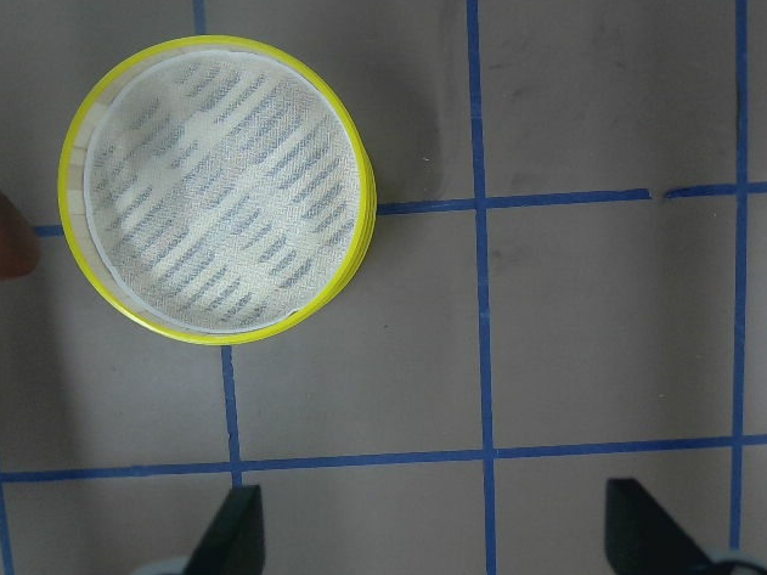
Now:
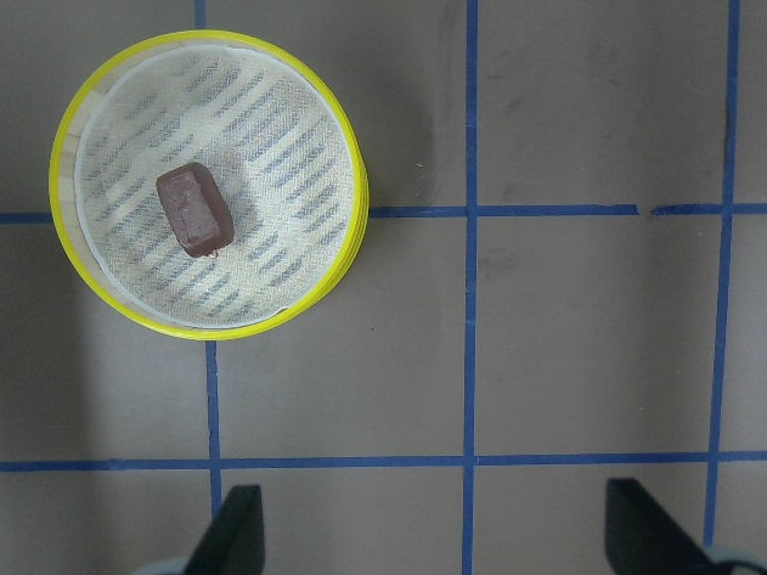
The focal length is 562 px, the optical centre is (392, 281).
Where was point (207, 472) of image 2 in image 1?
[228, 475]
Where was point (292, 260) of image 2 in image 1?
[302, 262]
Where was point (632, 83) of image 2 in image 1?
[639, 65]
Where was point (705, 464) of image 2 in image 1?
[729, 449]
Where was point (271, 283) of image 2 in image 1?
[282, 285]
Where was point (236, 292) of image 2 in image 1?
[247, 296]
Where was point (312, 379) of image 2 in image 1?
[328, 379]
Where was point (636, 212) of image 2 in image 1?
[648, 196]
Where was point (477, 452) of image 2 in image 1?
[496, 445]
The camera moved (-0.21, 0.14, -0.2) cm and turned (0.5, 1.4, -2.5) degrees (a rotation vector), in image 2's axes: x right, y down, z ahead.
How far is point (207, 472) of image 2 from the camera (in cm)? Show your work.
Same point in image 1: (228, 475)
Lens distortion: small
Corrected for the turn = (228, 475) rotated by (-0.5, -1.4, 2.5) degrees = (204, 474)
Parallax in x = 204 - 207 = -3 px, too small to triangulate
Depth by eye ≈ 53.9 cm
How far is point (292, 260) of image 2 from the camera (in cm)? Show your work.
Same point in image 1: (302, 262)
Lens distortion: small
Corrected for the turn = (302, 262) rotated by (-0.5, -1.4, 2.5) degrees = (289, 263)
Parallax in x = 289 - 292 = -3 px, too small to triangulate
Depth by eye ≈ 43.2 cm
